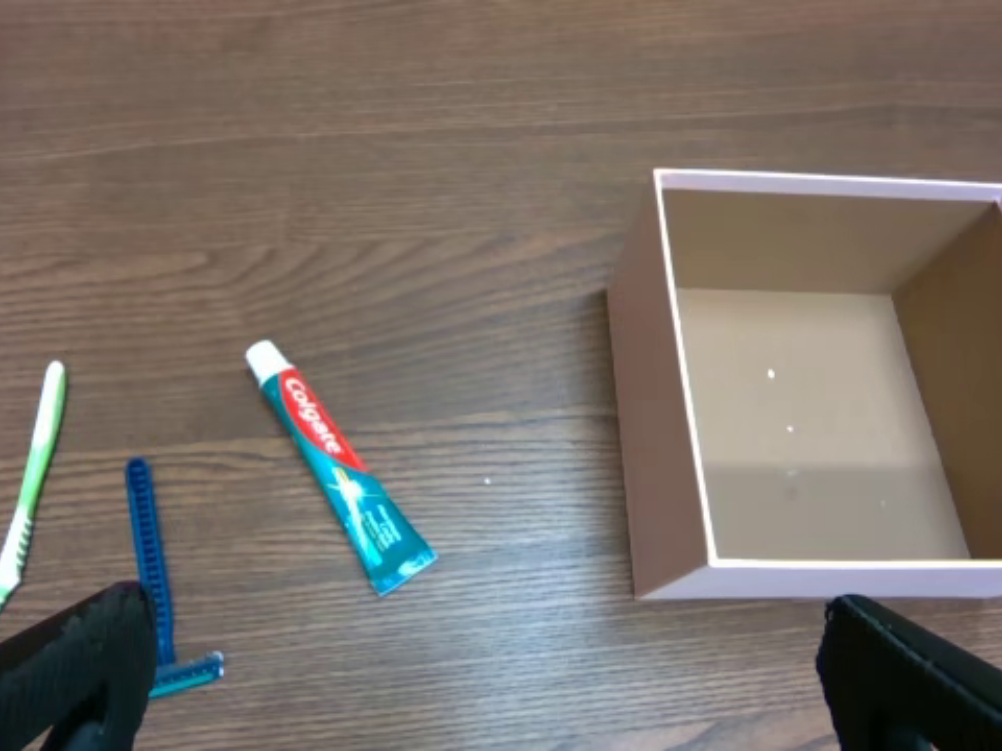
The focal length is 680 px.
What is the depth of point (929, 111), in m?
0.497
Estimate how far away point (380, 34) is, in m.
0.494
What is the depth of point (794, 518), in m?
0.356
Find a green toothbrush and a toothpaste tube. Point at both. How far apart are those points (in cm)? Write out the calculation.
Green toothbrush: at (5, 576), depth ~ 31.4 cm
Toothpaste tube: at (395, 553), depth ~ 32.4 cm
Gap across the image ~ 18.2 cm
Depth gap = 32.4 - 31.4 = 1.0 cm
Total distance = sqrt(gap across the image**2 + depth gap**2) = sqrt(18.2**2 + 1.0**2) = 18.2 cm
